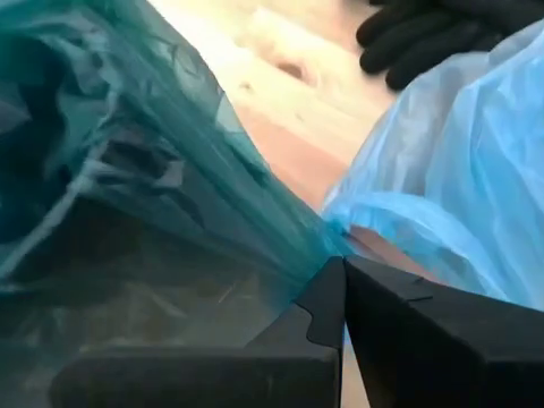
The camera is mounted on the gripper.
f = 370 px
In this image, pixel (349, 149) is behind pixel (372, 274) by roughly 0.216 m.
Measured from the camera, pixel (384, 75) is 0.299 m away.
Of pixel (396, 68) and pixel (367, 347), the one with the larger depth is pixel (396, 68).
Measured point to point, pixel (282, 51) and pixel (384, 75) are 0.096 m apart.
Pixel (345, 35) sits 0.319 m from the camera.
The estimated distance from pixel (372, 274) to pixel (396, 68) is 0.254 m.
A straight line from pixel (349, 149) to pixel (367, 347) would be 0.231 m long.
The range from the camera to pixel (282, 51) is 0.334 m.
